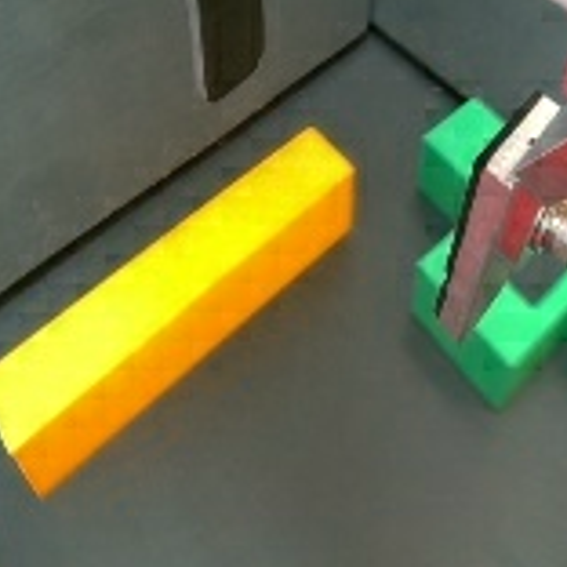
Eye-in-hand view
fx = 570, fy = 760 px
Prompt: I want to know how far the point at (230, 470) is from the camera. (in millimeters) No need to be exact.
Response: Approximately 271mm

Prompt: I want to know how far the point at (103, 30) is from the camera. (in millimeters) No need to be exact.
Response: Approximately 337mm

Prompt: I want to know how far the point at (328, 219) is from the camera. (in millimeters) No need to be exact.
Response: Approximately 322mm

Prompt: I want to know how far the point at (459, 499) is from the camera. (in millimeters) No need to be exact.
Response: Approximately 259mm

